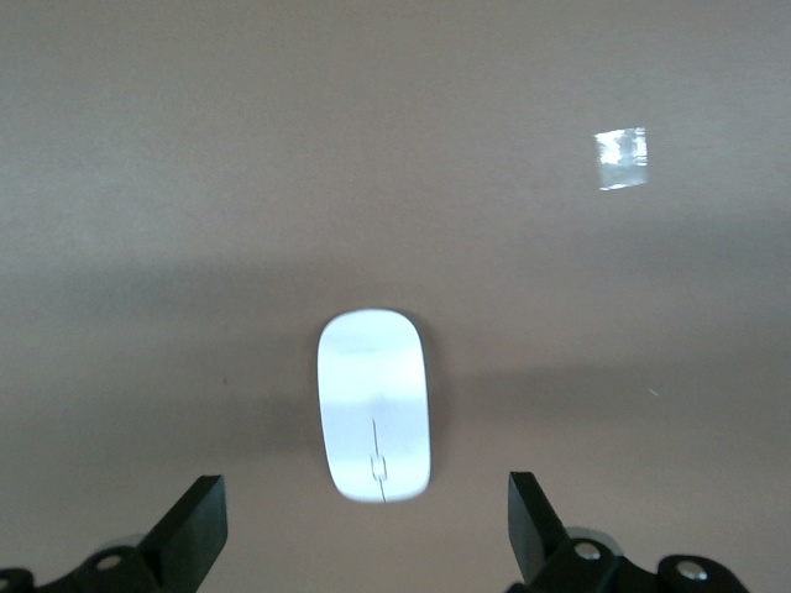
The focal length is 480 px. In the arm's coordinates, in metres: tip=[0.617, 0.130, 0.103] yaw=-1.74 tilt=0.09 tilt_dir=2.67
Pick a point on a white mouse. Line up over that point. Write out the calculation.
White mouse: at (372, 370)
Going straight down, the gripper lands at: (385, 385)
Offset right in the picture: about -0.007 m
Offset up in the picture: about 0.009 m
Picture right, in the arm's axes = (cos(yaw), sin(yaw)) = (cos(-1.74), sin(-1.74)) = (-0.168, -0.986)
Picture up, in the arm's axes = (-sin(yaw), cos(yaw)) = (0.986, -0.168)
Move = offset right * picture right + offset up * picture up = -0.007 * (-0.168, -0.986) + 0.009 * (0.986, -0.168) = (0.010, 0.005) m
New position = tip + move = (0.617, 0.130) + (0.010, 0.005) = (0.627, 0.135) m
Distance to move = sqrt(0.010^2 + 0.005^2) = 0.011 m
Already lined up (within 0.02 m)? 0.011 < 0.02, so yes
